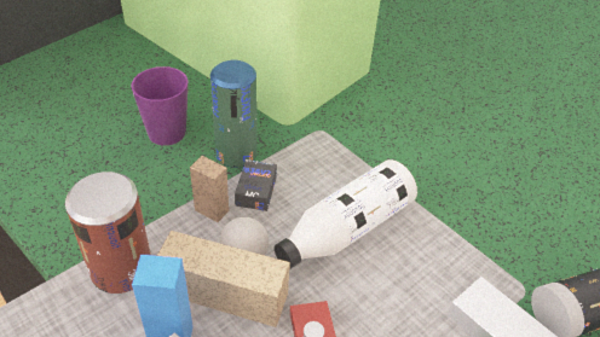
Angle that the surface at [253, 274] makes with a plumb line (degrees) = 90
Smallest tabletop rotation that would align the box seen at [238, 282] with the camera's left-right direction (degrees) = 16
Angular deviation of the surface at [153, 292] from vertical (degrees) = 0
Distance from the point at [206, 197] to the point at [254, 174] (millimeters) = 73
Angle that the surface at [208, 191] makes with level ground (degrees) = 90
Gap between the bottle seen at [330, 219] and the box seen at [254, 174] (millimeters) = 50
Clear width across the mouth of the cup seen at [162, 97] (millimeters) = 65
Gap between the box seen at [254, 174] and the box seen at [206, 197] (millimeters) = 10
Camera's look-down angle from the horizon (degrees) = 46
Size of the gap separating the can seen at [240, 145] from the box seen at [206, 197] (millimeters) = 57
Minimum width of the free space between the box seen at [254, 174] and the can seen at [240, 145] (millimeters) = 7
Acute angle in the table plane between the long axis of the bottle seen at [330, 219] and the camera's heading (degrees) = 47
